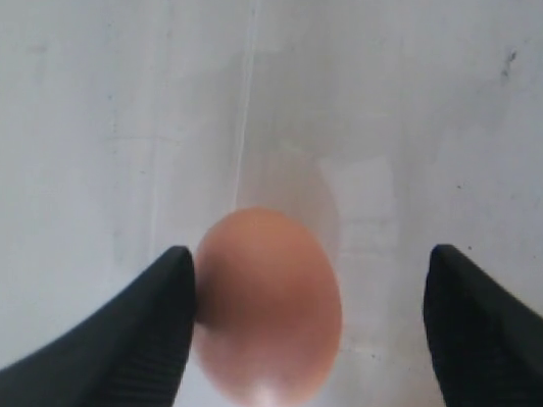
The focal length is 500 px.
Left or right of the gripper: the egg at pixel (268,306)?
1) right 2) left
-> 2
